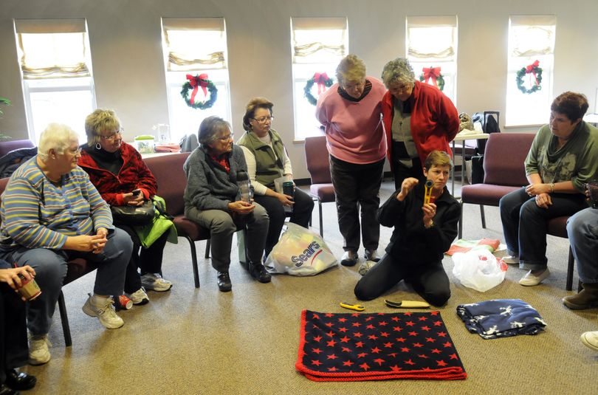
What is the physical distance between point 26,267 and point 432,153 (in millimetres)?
2008

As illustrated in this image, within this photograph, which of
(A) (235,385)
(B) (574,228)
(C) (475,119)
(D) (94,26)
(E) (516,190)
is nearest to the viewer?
(A) (235,385)

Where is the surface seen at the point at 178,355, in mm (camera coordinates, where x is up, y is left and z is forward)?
(-728, 556, 2354)

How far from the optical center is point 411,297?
2.86 metres

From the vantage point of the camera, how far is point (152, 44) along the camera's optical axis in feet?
19.4

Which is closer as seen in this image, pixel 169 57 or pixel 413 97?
pixel 413 97

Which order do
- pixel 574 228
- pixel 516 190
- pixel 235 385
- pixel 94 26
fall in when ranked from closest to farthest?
1. pixel 235 385
2. pixel 574 228
3. pixel 516 190
4. pixel 94 26

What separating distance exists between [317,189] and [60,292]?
2118 millimetres

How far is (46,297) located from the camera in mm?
2264

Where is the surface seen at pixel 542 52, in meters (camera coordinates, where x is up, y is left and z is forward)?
(2.05, -3.45, 7.21)

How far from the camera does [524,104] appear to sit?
7449mm

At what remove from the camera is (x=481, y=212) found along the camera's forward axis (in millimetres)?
4246

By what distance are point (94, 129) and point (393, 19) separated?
4.93 m

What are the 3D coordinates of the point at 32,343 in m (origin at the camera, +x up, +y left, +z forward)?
(-0.66, 1.21, 2.32)

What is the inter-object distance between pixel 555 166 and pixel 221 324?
2115 millimetres

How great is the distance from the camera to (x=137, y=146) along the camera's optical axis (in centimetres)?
519

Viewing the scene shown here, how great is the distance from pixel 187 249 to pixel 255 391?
6.96 ft

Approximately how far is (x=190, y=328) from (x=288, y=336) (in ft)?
1.70

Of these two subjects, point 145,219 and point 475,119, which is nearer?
point 145,219

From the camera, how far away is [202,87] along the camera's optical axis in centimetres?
619

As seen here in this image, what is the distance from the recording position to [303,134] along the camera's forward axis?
267 inches

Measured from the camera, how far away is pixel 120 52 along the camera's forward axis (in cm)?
580

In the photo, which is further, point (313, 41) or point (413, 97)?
point (313, 41)
